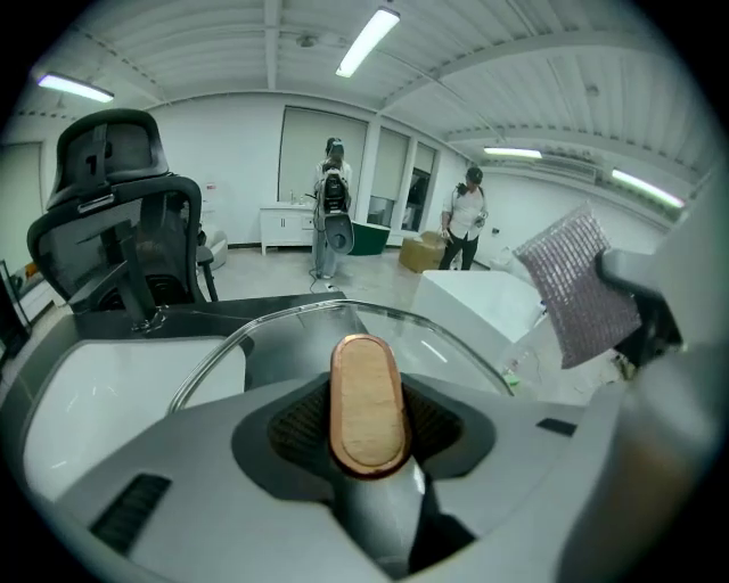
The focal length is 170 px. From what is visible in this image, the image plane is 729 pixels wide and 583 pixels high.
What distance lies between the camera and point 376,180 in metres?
3.242

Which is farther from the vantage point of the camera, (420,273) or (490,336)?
(420,273)

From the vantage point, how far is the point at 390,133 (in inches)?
110.50

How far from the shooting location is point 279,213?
232.2cm

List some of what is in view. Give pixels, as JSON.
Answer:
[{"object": "flat mesh square", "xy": [579, 285]}]

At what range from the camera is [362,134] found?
2.682 m

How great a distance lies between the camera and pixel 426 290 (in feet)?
3.768

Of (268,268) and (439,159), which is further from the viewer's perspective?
(439,159)

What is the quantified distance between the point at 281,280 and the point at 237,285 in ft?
1.642

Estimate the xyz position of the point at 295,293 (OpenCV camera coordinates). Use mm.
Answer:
(-709, 32, 1717)

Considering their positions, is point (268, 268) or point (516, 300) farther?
point (268, 268)

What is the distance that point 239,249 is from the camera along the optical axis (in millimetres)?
2536

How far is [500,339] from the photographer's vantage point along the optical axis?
67.9 centimetres

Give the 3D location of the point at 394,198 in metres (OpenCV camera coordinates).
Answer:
(0.698, -2.079, 3.604)

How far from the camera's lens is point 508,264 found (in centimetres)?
320.8

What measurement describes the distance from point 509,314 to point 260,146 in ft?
12.419

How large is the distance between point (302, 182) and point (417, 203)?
2692 mm

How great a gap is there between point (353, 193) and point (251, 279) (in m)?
2.584
